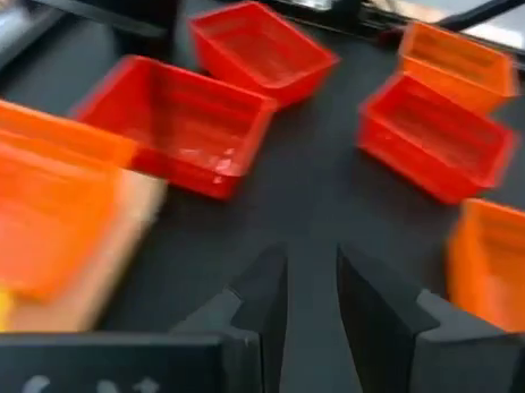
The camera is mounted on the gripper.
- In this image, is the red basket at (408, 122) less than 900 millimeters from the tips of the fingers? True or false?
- True.
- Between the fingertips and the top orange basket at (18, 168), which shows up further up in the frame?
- The top orange basket at (18, 168).
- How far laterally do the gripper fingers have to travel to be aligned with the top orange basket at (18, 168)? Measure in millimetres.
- Left by 217 millimeters.
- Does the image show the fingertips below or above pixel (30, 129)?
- Below.
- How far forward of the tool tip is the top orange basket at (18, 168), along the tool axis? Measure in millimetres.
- 180 millimeters.
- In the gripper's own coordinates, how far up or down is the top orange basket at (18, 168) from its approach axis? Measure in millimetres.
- Down by 25 millimeters.
